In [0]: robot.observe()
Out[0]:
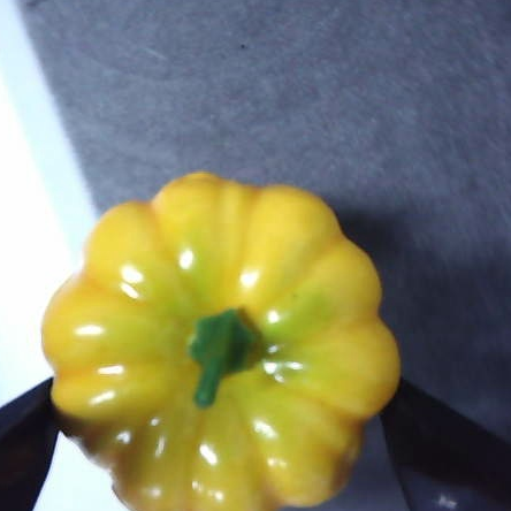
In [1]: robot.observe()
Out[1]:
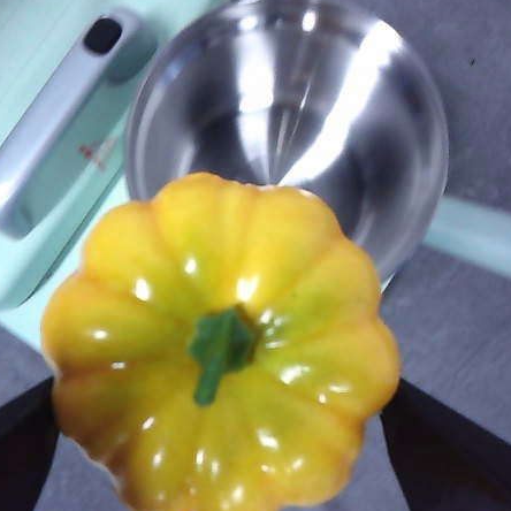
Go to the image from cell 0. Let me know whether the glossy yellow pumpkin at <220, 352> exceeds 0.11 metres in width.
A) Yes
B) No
B

